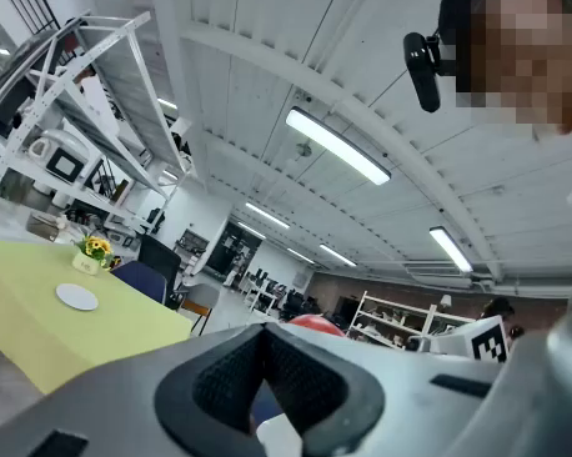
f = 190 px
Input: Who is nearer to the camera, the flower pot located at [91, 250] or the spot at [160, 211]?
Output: The flower pot located at [91, 250]
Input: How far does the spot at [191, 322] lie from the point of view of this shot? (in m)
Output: 0.841 metres
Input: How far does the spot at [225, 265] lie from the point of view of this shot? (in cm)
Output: 512.4 centimetres
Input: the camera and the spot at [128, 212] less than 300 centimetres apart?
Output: Yep
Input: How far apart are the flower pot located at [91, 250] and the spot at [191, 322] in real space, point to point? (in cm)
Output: 60.1 centimetres
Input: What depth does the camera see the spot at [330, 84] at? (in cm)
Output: 147.1 centimetres
